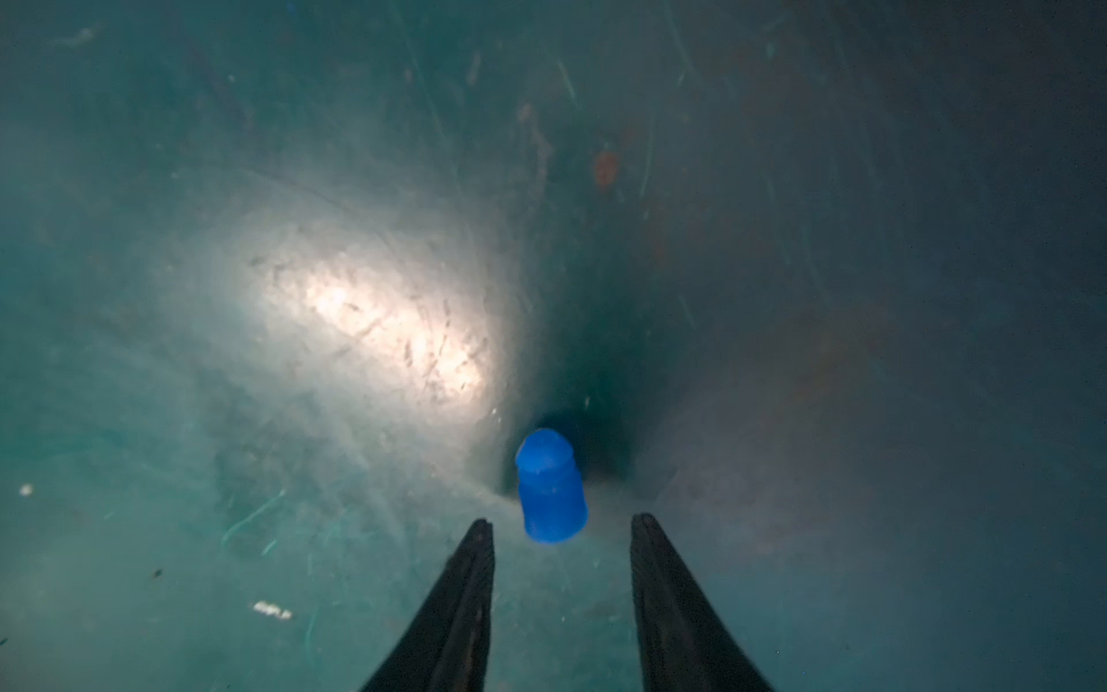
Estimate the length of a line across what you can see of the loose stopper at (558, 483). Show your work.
Real size ~ 1.5 cm
Edge pixels: (518, 491), (582, 479)
Size in the image = sqrt((582 - 518)**2 + (491 - 479)**2) = 65 px
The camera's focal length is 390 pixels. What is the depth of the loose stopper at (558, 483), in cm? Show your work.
Depth = focal length * real size / size in the image = 390 * 1.5 / 65 = 9.0 cm
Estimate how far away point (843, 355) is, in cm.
9.0
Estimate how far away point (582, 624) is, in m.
0.121
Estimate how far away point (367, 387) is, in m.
0.100
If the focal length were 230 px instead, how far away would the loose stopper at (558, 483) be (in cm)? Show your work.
Depth = focal length * real size / size in the image = 230 * 1.5 / 65 = 5.3 cm
